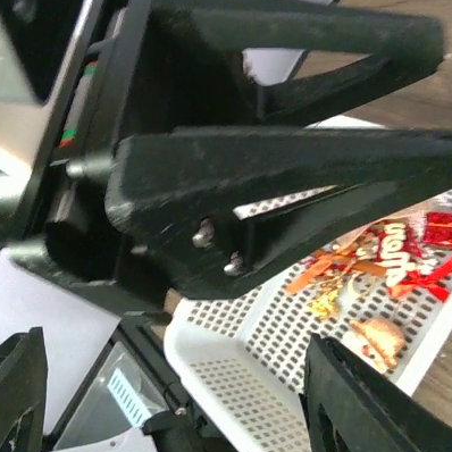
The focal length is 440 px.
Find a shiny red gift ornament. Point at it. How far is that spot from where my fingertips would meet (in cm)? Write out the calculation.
Where the fingertips would meet: at (193, 363), depth ≈ 9.5 cm
Shiny red gift ornament: at (444, 226), depth ≈ 44.0 cm
Ahead = object depth - fingertip depth = 44.0 - 9.5 = 34.5 cm
Right of the fingertips ≈ 25.7 cm
Down from the fingertips ≈ -1.1 cm
Total distance = √(ahead² + right² + down²) = √(34.5² + 25.7² + (-1.1)²) = 43.0 cm
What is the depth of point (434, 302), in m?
0.46
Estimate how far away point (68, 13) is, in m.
0.10
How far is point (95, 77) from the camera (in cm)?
12.2
